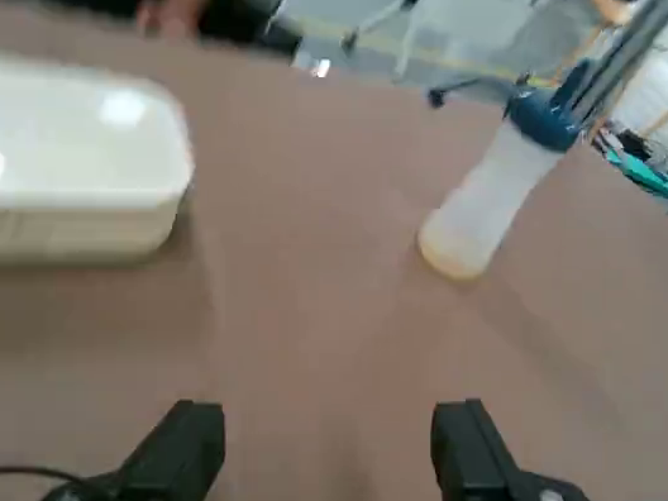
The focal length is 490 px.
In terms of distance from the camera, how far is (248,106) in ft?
1.681

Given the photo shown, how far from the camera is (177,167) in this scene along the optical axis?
314 mm

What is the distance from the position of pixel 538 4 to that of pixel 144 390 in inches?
129.36

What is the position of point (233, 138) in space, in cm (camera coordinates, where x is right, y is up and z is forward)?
(-9.4, 10.5, 46.6)

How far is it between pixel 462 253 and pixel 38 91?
330mm

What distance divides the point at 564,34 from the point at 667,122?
35.11 inches

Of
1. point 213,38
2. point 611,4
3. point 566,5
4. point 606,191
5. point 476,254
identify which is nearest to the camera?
point 476,254

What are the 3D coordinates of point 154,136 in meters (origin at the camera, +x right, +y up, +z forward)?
(-0.117, 0.075, 0.328)

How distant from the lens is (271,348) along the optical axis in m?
0.322

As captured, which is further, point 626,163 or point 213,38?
point 626,163

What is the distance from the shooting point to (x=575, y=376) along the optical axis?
0.399m

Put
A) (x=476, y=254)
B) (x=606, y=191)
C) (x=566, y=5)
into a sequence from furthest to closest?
(x=566, y=5), (x=606, y=191), (x=476, y=254)

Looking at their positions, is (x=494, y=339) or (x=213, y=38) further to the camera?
(x=213, y=38)

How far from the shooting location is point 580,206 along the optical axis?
627mm

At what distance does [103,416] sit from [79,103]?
197 millimetres

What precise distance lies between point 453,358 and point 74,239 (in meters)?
0.269

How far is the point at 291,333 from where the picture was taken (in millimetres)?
336

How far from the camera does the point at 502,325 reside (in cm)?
41.3

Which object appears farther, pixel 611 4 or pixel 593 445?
pixel 611 4

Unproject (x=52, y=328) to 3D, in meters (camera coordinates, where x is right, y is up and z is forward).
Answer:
(-0.159, -0.044, 0.284)

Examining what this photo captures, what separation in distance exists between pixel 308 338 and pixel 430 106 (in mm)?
453

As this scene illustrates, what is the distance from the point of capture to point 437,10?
8.125 ft

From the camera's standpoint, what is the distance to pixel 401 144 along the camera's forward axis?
0.573 m
